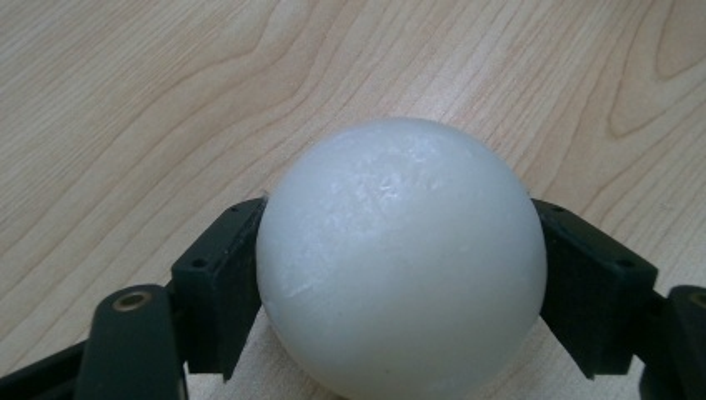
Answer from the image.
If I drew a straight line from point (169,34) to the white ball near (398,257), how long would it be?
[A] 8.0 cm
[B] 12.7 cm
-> [B]
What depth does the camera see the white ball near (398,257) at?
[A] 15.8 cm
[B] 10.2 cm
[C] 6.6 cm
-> [C]
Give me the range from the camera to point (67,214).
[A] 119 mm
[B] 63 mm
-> [A]
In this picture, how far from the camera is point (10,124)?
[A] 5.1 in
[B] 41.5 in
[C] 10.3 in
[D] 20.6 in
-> [A]
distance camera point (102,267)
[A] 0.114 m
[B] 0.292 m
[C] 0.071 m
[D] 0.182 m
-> [A]
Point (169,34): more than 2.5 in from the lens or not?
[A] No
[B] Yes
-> [B]
